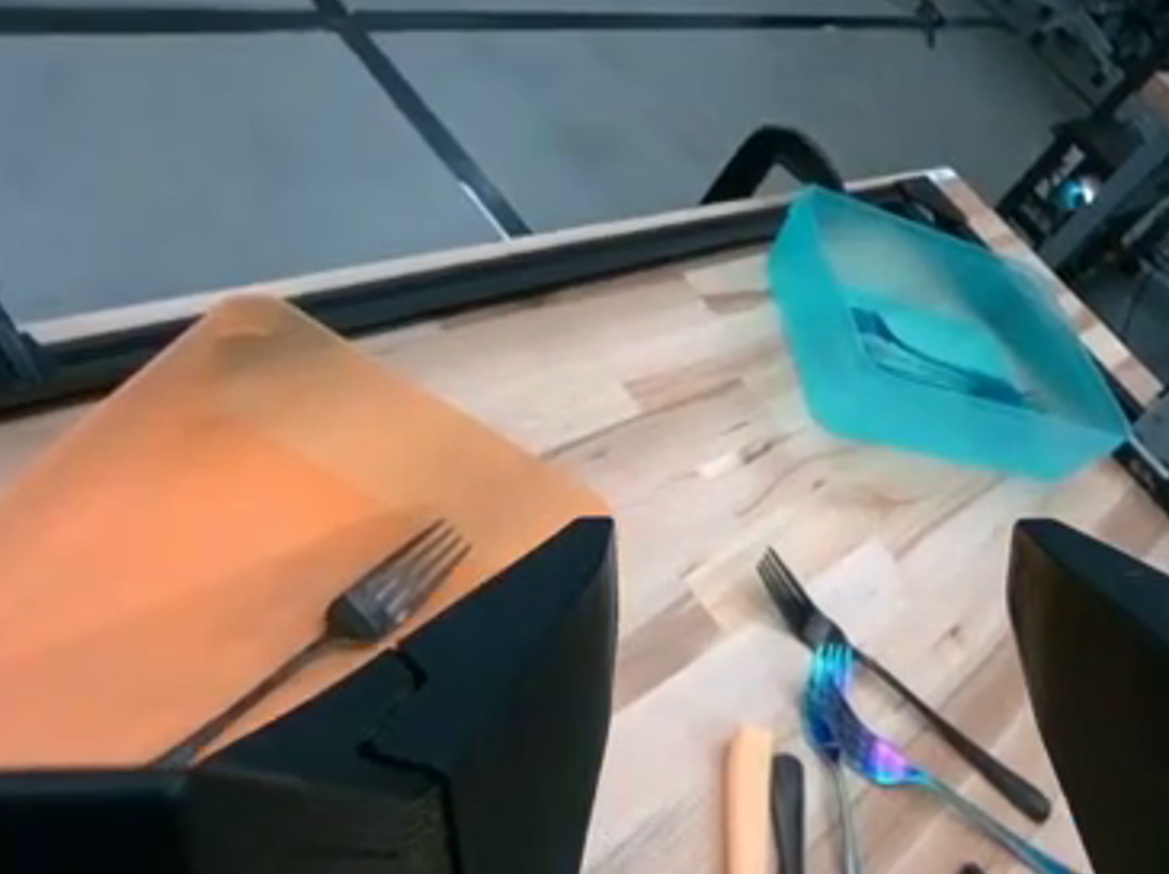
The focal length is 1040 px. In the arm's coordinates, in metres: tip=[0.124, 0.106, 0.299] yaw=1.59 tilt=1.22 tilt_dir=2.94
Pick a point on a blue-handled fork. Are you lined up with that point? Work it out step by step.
Blue-handled fork: at (872, 753)
Going straight down, the gripper lands: below the picture
Offset right in the picture ~ 0.249 m
Offset up in the picture ~ 0.172 m
Picture right, in the arm's axes = (cos(yaw), sin(yaw)) = (cos(1.59), sin(1.59)) = (-0.019, 1.000)
Picture up, in the arm's axes = (-sin(yaw), cos(yaw)) = (-1.000, -0.019)
Move = offset right * picture right + offset up * picture up = 0.249 * (-0.019, 1.000) + 0.172 * (-1.000, -0.019) = (-0.177, 0.246) m
Target = tip + move = (0.124, 0.106) + (-0.177, 0.246) = (-0.053, 0.352) m
Length of the move = sqrt((-0.177)**2 + 0.246**2) = 0.303 m
Lined up (within 0.02 m)? 0.303 >= 0.02, so no
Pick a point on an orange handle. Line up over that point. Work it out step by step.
Orange handle: at (751, 757)
Going straight down, the gripper lands: below the picture
Offset right in the picture ~ 0.178 m
Offset up in the picture ~ 0.151 m
Picture right, in the arm's axes = (cos(yaw), sin(yaw)) = (cos(1.59), sin(1.59)) = (-0.019, 1.000)
Picture up, in the arm's axes = (-sin(yaw), cos(yaw)) = (-1.000, -0.019)
Move = offset right * picture right + offset up * picture up = 0.178 * (-0.019, 1.000) + 0.151 * (-1.000, -0.019) = (-0.154, 0.175) m
Target = tip + move = (0.124, 0.106) + (-0.154, 0.175) = (-0.030, 0.281) m
Length of the move = sqrt((-0.154)**2 + 0.175**2) = 0.233 m
Lined up before the move (within 0.02 m)? 0.233 >= 0.02, so no
